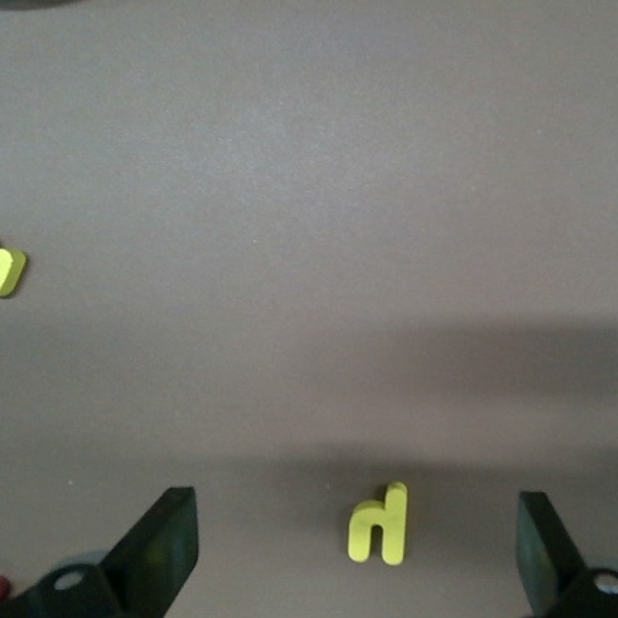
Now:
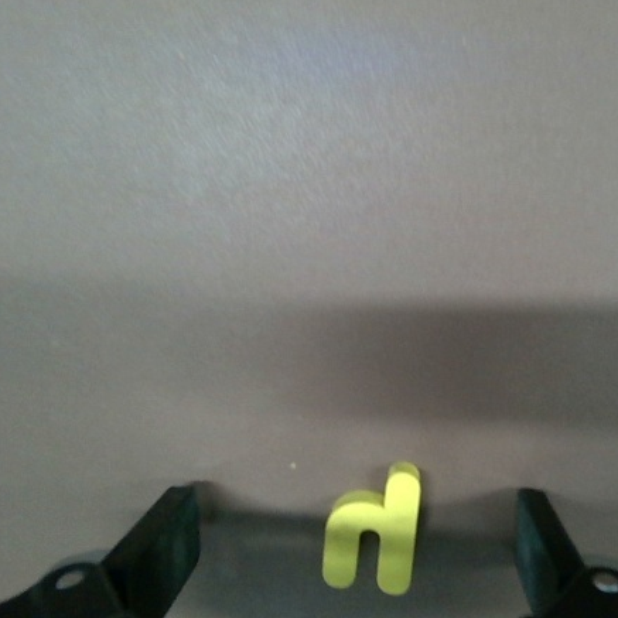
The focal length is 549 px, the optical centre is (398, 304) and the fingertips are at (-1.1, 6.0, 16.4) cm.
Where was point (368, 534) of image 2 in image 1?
[376, 527]
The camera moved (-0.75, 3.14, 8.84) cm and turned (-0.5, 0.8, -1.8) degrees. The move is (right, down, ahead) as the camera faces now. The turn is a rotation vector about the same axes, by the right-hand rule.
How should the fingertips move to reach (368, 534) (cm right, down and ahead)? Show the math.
In image 1: (376, 527)
Lens distortion: small, but the shift is too small to rely on once the turn is undone
Estimated depth ~ 14.8 cm
Right of the camera = (x - centre x) * depth / focal length = (368 - 398) * 14.8 / 549 = -0.8 cm
Down from the camera = (y - centre y) * depth / focal length = (534 - 304) * 14.8 / 549 = 6.2 cm
From the fingertips = (right, down, depth) - fingertips = (-0.8, 6.2, 14.8) - (-1.1, 6.0, 16.4) = (0.3, 0.2, -1.6) cm
Would closing now pinch that exact spot? yes
